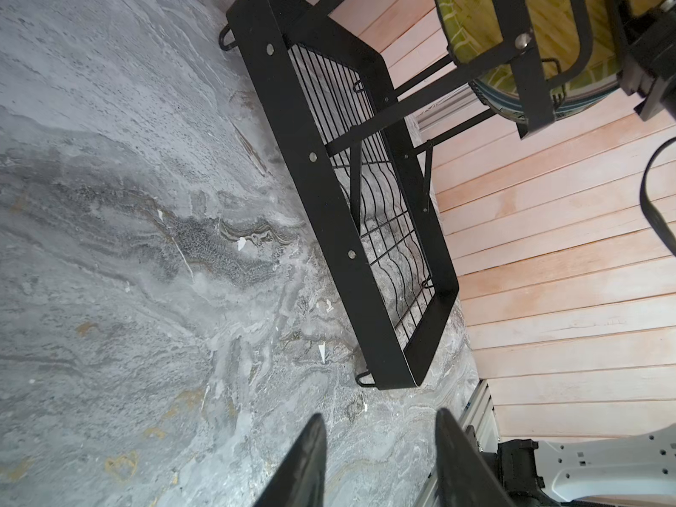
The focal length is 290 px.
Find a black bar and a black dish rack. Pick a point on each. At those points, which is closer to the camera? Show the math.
Black bar: at (504, 52), depth ≈ 19.4 cm
Black dish rack: at (282, 50), depth ≈ 25.4 cm
Comparison: 19.4 < 25.4
Answer: black bar
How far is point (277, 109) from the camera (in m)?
0.275
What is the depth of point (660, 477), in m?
0.339
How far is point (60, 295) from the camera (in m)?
0.155
